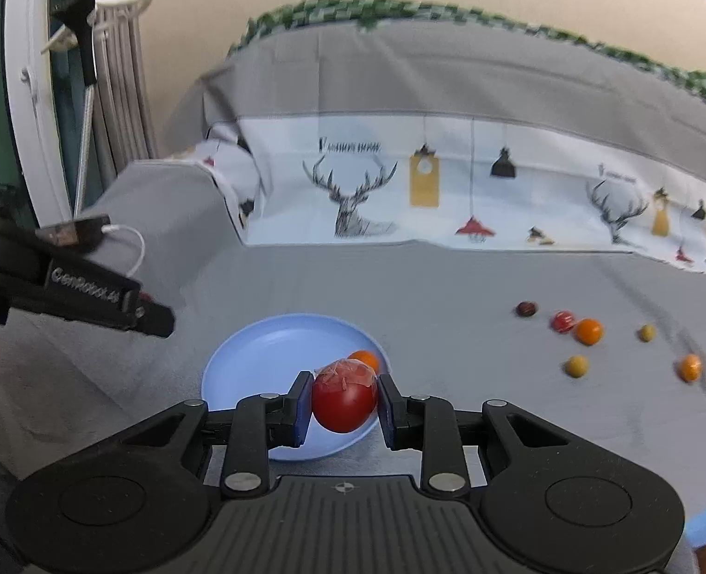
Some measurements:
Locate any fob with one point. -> I can't see the fob here.
